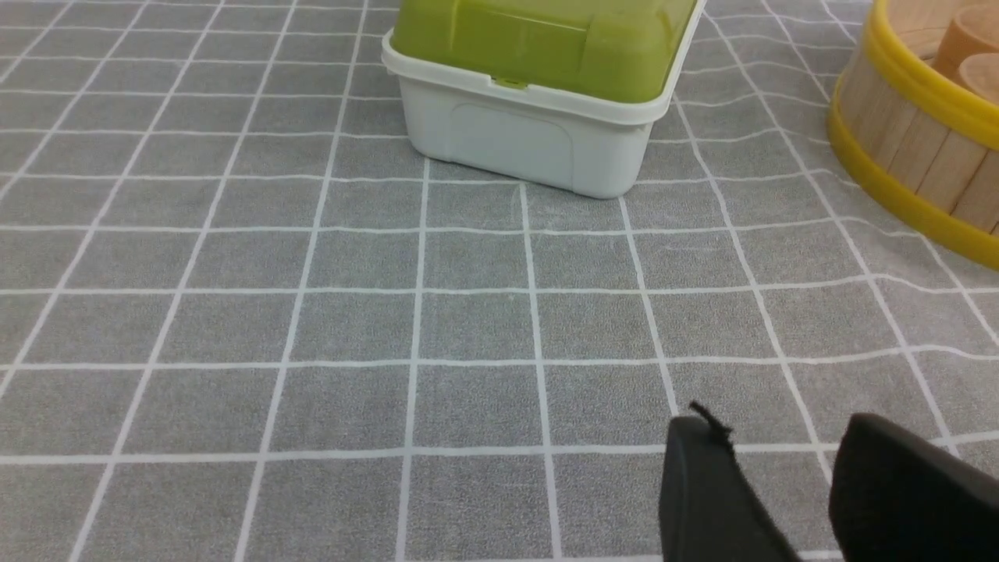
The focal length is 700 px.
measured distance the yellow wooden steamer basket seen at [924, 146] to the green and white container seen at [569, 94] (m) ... 0.168
